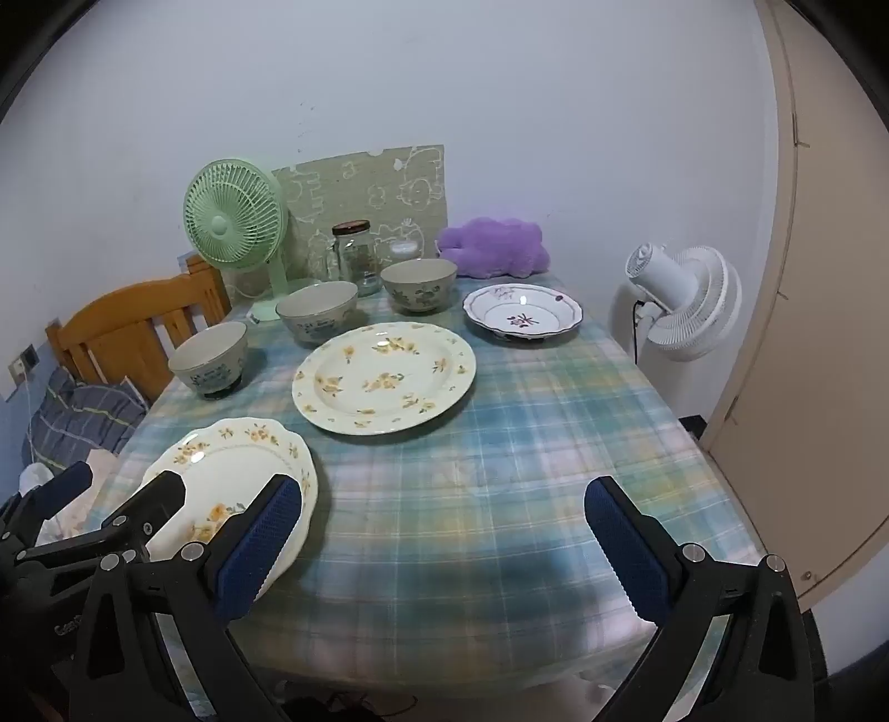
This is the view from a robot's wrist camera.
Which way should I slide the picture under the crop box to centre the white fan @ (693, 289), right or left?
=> Left.
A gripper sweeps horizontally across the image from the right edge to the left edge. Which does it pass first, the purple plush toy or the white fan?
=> The white fan.
